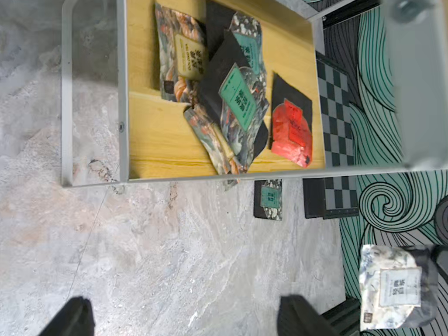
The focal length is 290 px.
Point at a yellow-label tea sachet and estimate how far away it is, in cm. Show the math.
Pixel: (187, 52)
Edges: (180, 11), (185, 102)
Size in the image = sqrt((185 - 180)**2 + (102 - 11)**2) = 91 px
True size ~ 7.7 cm
Distance = focal length * true size / size in the image = 290 * 7.7 / 91 = 24.5 cm
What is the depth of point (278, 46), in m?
0.348
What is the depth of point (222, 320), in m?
0.455
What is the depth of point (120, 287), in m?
0.359
